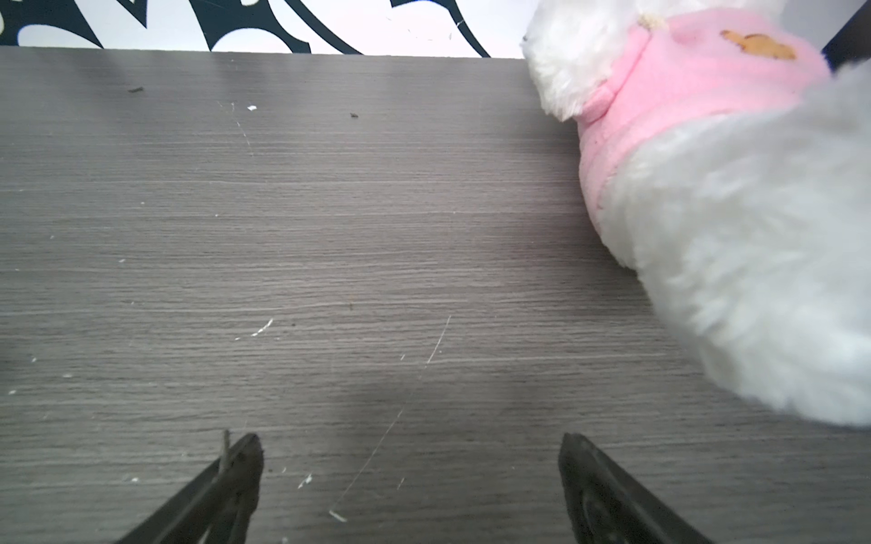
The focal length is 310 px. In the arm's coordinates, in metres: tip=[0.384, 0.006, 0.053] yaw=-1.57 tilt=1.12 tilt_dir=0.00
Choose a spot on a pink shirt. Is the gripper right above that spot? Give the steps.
Pink shirt: at (694, 77)
Going straight down, the gripper lands at: (425, 465)
Error right in the image ≈ 0.110 m
Error up in the image ≈ 0.121 m
Image right, in the arm's axes = (cos(yaw), sin(yaw)) = (cos(-1.57), sin(-1.57)) = (0.001, -1.000)
Image up, in the arm's axes = (-sin(yaw), cos(yaw)) = (1.000, 0.001)
Move = error right × image right + error up × image up = 0.110 × (0.001, -1.000) + 0.121 × (1.000, 0.001) = (0.121, -0.110) m
New position = tip + move = (0.384, 0.006) + (0.121, -0.110) = (0.505, -0.104) m
Length of the move = √(0.121² + (-0.110)²) = 0.164 m
Lined up (within 0.02 m)? 0.164 ≥ 0.02, so no
